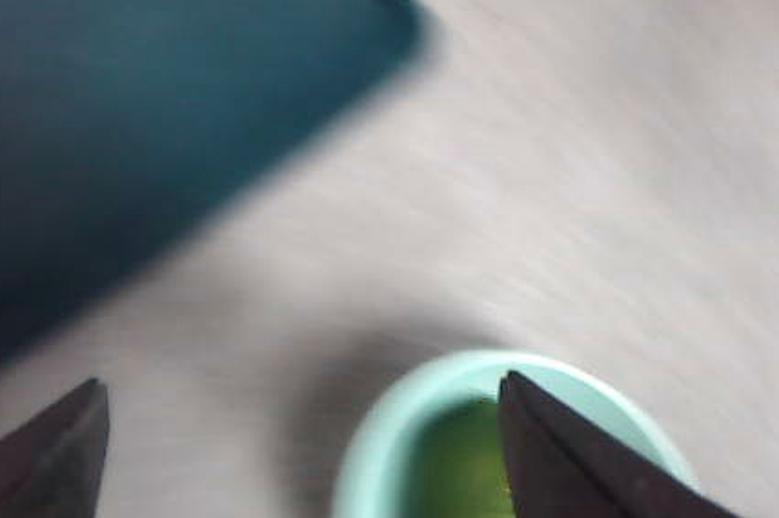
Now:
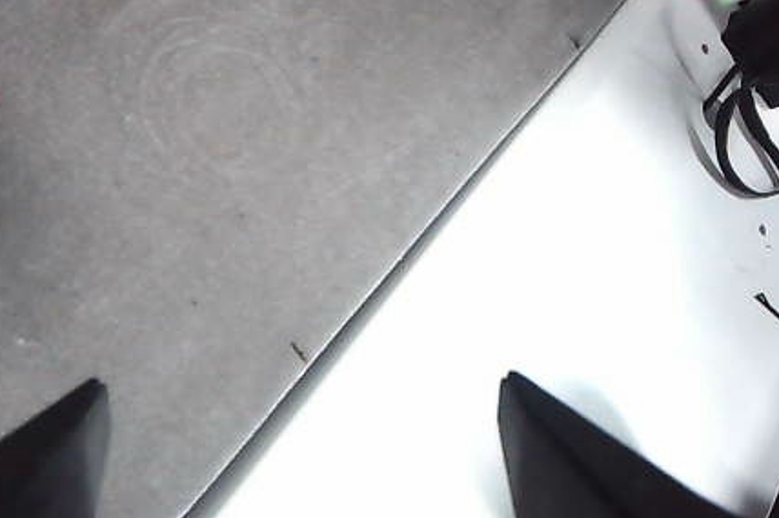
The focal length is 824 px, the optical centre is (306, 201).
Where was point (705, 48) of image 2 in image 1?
out of view
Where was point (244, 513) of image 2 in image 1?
out of view
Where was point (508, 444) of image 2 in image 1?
on the gripper
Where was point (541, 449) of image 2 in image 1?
on the gripper
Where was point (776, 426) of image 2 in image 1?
out of view
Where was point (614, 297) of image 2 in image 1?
out of view
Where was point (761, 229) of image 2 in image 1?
out of view
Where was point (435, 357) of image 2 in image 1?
out of view
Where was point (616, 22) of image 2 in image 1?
out of view
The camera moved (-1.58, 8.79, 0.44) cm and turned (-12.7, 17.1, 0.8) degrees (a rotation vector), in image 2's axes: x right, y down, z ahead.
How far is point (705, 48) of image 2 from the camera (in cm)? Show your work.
Same point in image 1: out of view, so can't triangulate
Estimated depth ≈ 46.6 cm
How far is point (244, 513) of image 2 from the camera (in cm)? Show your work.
Same point in image 1: out of view, so can't triangulate
Estimated depth ≈ 29.2 cm
